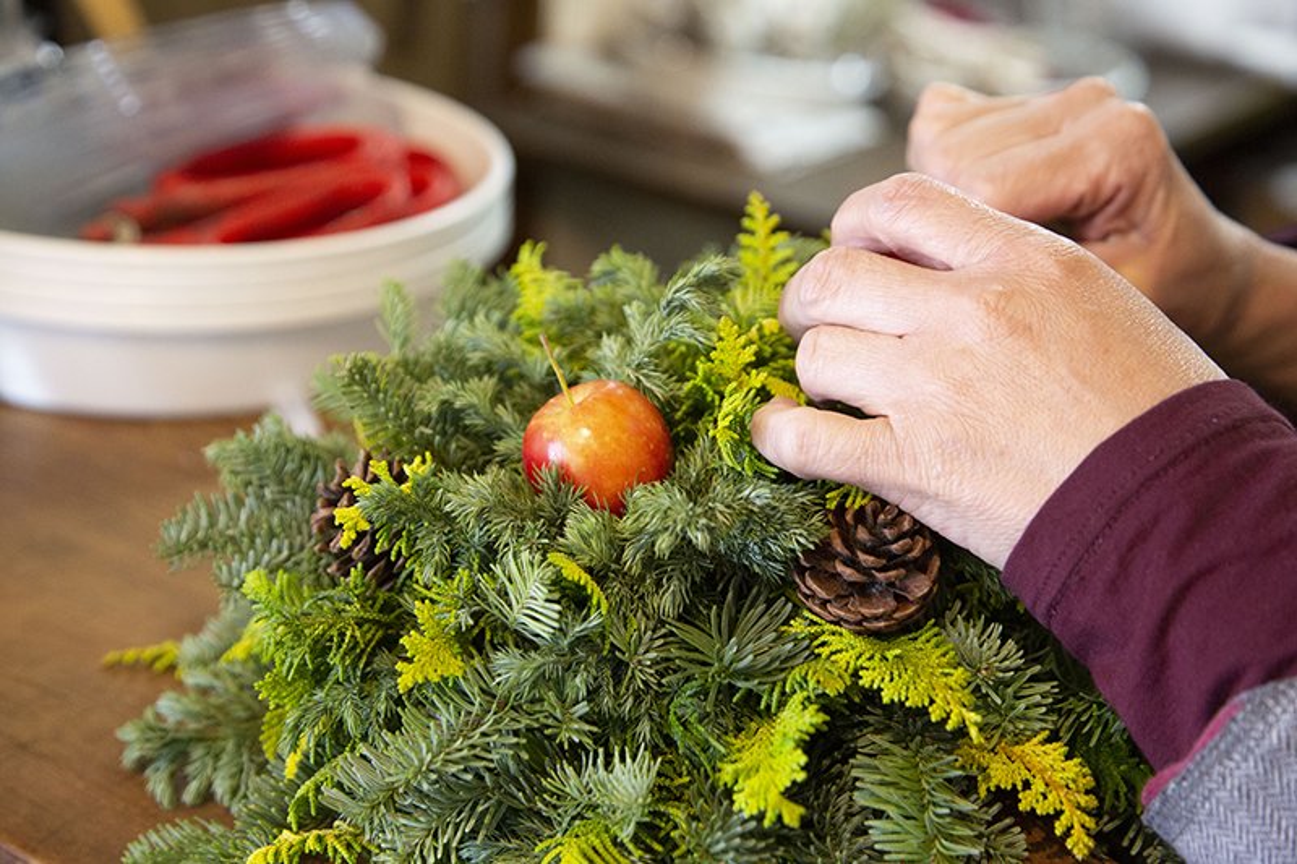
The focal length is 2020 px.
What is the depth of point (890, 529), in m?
0.588
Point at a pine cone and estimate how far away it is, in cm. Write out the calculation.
Location: (871, 569)
Endpoints: (801, 598), (934, 542)
Size in the image = sqrt((934 - 801)**2 + (598 - 542)**2) = 144 px
Physical size ~ 4.2 cm
Distance = focal length * physical size / size in the image = 2020 * 4.2 / 144 = 58.9 cm
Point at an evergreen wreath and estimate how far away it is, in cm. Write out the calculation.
Location: (597, 623)
Endpoints: (159, 550), (1116, 720)
Size in the image = sqrt((1116 - 159)**2 + (720 - 550)**2) = 972 px
Physical size ~ 28.7 cm
Distance = focal length * physical size / size in the image = 2020 * 28.7 / 972 = 59.6 cm
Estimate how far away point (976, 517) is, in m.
0.579
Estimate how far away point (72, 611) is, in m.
0.762
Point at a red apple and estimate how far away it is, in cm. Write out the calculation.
Location: (599, 441)
Endpoints: (524, 433), (670, 449)
Size in the image = sqrt((670 - 524)**2 + (449 - 433)**2) = 147 px
Physical size ~ 4.4 cm
Distance = focal length * physical size / size in the image = 2020 * 4.4 / 147 = 60.5 cm
